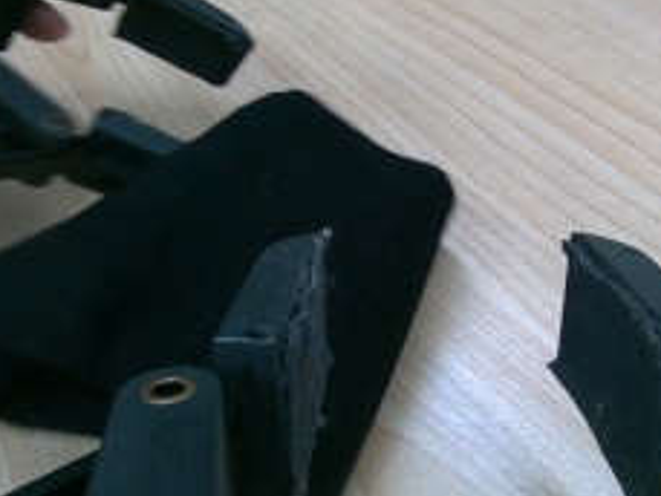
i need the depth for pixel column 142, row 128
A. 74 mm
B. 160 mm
B.
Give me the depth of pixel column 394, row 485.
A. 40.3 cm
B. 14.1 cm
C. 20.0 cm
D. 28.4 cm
B.
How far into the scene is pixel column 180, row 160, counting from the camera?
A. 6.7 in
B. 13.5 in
A.
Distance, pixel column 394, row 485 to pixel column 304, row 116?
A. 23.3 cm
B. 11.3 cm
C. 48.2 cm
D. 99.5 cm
B.
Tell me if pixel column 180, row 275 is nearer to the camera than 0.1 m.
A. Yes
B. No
B.
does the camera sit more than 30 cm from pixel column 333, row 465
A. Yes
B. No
B.
